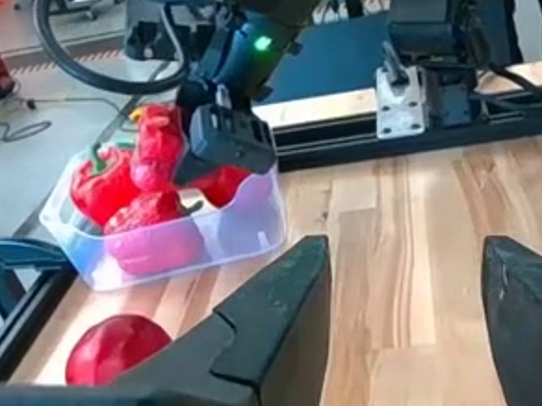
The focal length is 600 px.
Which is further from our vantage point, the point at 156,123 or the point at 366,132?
the point at 366,132

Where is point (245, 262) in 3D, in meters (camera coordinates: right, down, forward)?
(-0.019, 0.050, 0.531)

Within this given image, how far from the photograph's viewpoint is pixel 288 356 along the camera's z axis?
0.070 m

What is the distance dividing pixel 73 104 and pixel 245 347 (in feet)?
12.964

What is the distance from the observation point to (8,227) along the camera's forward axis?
2.665m

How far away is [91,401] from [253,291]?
0.046m

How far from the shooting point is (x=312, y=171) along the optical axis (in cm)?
63.1

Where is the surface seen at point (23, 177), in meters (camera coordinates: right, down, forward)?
(-1.169, -0.132, 3.067)

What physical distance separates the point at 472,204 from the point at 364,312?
14.9cm

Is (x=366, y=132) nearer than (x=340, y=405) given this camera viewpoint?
No

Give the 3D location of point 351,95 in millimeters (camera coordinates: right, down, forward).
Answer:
(103, -136, 747)

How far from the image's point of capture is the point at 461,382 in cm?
36.4

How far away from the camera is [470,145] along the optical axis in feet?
1.932

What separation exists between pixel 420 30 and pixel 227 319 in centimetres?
50.6

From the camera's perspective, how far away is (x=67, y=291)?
1.853 ft

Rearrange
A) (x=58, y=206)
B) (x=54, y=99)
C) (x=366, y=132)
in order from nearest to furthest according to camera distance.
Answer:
(x=58, y=206), (x=366, y=132), (x=54, y=99)

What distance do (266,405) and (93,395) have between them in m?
0.027

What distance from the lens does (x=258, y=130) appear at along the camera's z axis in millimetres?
410

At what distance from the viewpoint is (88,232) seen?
56.2 centimetres

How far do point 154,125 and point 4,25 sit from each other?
18.462 feet

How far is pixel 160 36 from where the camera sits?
1.286 ft

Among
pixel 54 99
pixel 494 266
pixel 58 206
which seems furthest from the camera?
pixel 54 99

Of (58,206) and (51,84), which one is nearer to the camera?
(58,206)
